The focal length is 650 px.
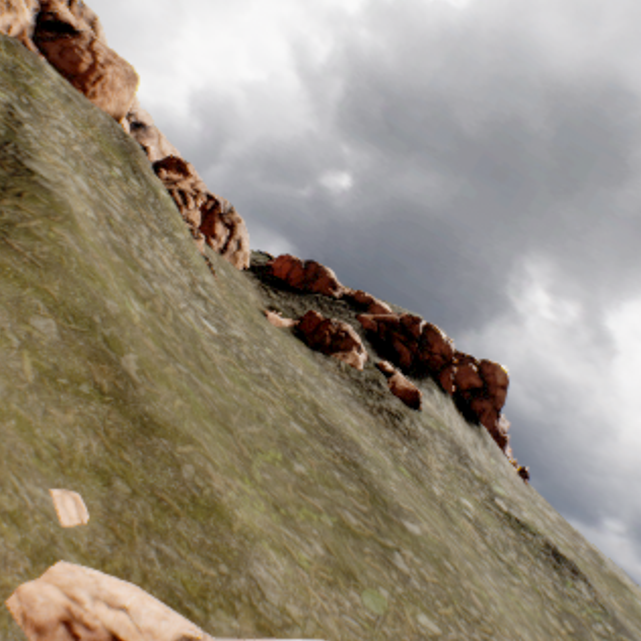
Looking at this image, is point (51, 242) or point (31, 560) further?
point (51, 242)

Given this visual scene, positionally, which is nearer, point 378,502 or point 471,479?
point 378,502

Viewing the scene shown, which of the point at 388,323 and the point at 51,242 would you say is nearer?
the point at 51,242

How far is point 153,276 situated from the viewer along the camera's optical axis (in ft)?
110

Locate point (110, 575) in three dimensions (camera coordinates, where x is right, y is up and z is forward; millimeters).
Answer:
(-4227, -5104, 14313)

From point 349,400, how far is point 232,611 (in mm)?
30529

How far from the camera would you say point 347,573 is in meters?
22.5

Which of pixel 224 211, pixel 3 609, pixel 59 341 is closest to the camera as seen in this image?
pixel 3 609

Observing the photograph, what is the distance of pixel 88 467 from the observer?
55.0 ft

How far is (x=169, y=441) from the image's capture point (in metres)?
20.5

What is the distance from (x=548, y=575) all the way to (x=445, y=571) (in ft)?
58.4

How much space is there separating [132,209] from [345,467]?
19945 millimetres

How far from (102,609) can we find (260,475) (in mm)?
11931

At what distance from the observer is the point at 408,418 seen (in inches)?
1922

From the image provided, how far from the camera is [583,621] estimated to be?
39501 millimetres

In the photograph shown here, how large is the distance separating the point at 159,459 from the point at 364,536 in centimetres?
1025

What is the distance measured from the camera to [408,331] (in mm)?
62658

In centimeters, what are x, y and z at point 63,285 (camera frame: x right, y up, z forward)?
(-850, 132, 2238)

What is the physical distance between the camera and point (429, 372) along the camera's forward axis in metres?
61.2

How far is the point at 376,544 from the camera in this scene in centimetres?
2611

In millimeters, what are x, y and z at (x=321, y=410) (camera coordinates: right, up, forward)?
(204, -5021, 38525)

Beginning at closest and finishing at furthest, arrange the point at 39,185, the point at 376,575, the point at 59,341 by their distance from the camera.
the point at 59,341 < the point at 376,575 < the point at 39,185

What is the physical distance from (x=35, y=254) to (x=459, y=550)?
23.5 m
